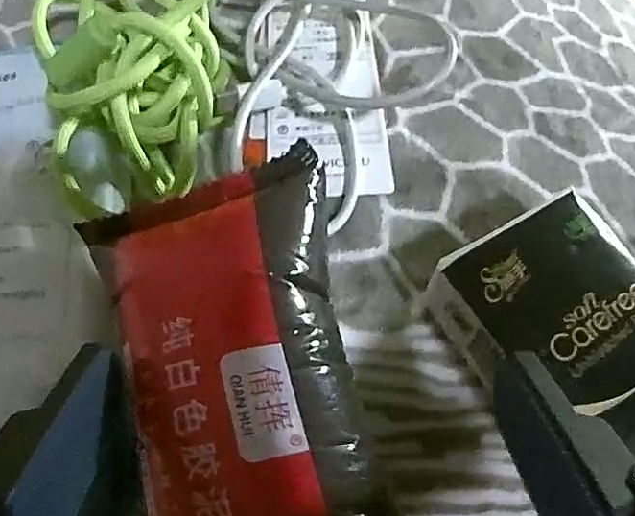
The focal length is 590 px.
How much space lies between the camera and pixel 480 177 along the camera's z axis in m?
0.191

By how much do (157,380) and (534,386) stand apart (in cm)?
7.2

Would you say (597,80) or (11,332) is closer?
(11,332)

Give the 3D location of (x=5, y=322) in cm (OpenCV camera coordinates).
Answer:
(-8.7, 2.0, 14.8)

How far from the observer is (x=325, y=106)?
205 millimetres

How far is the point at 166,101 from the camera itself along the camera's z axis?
159mm

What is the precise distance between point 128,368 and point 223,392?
2.6 cm

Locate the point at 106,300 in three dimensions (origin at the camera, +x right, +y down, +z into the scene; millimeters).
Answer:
(-58, 13, 156)

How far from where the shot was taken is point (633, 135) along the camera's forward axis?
0.665ft

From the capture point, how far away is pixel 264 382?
11.0 centimetres

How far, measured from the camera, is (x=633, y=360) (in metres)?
0.131

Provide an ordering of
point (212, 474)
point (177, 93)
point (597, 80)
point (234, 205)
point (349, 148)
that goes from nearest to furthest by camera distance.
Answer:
point (212, 474), point (234, 205), point (177, 93), point (349, 148), point (597, 80)

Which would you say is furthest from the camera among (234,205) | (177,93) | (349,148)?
(349,148)

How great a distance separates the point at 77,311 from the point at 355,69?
5.18 inches

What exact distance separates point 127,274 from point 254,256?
3.1 centimetres

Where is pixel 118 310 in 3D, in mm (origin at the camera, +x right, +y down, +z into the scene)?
(-46, 13, 130)

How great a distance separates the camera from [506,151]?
19.8 centimetres

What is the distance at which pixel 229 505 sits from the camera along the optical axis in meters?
0.102

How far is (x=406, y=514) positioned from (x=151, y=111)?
0.423ft

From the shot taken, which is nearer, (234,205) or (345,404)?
(345,404)

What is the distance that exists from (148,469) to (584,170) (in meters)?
0.170

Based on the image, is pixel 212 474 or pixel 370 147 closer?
pixel 212 474

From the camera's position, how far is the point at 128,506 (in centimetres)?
13.7
